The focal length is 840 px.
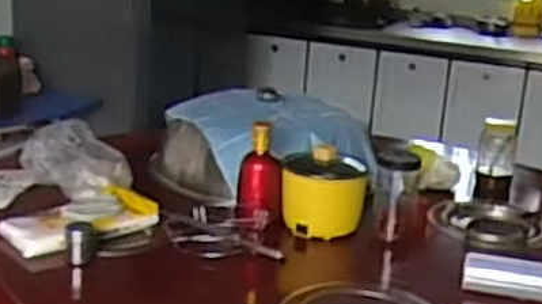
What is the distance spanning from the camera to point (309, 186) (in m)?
1.539

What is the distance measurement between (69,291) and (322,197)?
48.2 centimetres

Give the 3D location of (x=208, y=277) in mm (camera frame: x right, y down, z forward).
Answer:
(-116, 234, 1565)

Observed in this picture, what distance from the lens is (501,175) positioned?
181.5cm

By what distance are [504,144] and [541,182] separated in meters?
0.511

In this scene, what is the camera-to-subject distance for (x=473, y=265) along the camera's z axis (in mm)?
1386

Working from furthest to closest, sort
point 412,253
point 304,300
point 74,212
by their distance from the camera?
point 412,253 > point 74,212 > point 304,300

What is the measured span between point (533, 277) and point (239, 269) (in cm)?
54.7

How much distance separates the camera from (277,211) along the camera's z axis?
5.162ft

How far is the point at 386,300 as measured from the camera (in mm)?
1304

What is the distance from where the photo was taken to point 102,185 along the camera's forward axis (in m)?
1.608

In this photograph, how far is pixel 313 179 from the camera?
5.025 ft

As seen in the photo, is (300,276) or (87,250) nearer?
(87,250)

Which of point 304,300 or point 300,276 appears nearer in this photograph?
point 304,300

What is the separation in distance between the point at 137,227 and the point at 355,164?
1.436 ft

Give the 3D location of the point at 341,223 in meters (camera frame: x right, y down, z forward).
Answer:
(0.129, 0.130, 1.547)

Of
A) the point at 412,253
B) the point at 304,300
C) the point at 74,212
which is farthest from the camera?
the point at 412,253

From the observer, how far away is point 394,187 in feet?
4.995

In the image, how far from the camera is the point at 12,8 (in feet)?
8.799

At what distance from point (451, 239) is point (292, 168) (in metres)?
0.355

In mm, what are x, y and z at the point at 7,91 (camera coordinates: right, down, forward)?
(-772, -177, 2447)

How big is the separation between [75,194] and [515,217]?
0.865m

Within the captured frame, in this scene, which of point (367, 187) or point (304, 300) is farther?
point (367, 187)
